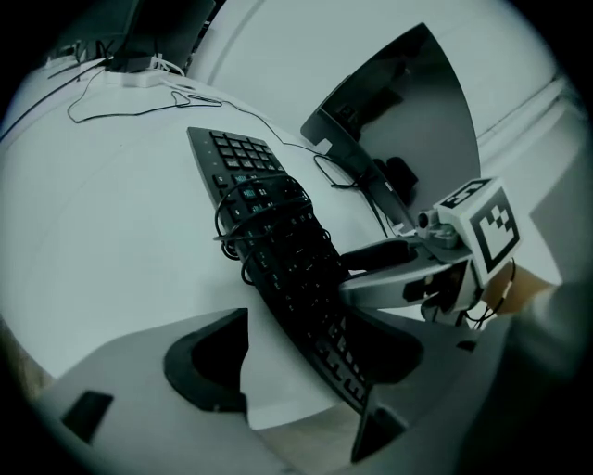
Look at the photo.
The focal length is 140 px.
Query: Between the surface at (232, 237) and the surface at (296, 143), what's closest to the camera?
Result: the surface at (232, 237)
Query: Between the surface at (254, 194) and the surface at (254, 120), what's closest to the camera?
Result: the surface at (254, 194)
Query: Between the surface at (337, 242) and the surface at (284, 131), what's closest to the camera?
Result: the surface at (337, 242)
